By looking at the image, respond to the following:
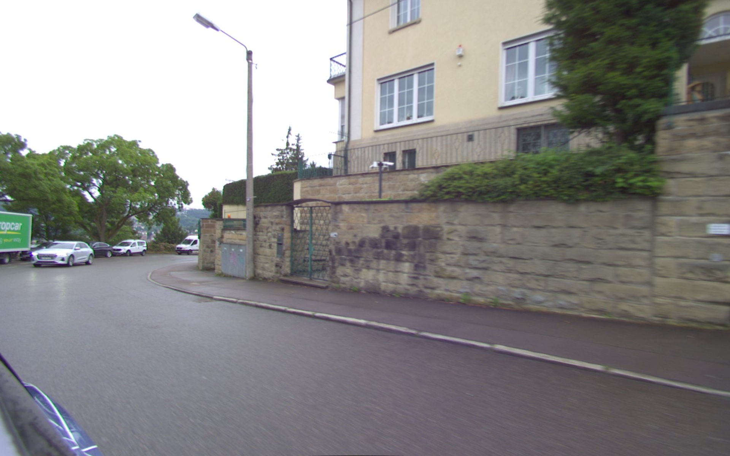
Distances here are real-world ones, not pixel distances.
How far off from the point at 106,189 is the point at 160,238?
22.5 metres

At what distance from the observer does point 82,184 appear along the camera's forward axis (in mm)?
41616

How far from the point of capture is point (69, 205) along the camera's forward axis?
32.2m

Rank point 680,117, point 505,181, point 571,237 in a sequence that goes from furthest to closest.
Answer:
point 505,181 → point 571,237 → point 680,117

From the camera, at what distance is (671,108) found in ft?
19.3

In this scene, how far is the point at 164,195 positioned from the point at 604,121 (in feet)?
159

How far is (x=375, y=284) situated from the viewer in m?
9.63

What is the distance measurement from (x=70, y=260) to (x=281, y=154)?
944 inches

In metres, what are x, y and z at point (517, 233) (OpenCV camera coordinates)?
(3.09, 0.12, 7.42)

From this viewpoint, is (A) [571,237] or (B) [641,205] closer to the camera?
(B) [641,205]

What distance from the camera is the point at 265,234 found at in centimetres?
1323

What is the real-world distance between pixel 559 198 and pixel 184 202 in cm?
5204

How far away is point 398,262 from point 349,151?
8.54 m

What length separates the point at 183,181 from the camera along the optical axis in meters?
50.8

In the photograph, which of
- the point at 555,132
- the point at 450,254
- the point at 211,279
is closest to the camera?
the point at 450,254

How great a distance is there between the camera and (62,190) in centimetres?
3106

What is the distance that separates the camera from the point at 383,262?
9474mm

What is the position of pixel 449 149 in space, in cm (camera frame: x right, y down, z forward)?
(323, -268, 1351)

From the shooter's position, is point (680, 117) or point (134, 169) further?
point (134, 169)

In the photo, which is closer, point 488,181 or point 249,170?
point 488,181

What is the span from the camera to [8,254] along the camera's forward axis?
2561cm

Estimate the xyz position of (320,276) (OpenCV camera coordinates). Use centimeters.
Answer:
(-123, 155, 1206)

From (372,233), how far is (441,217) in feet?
6.66
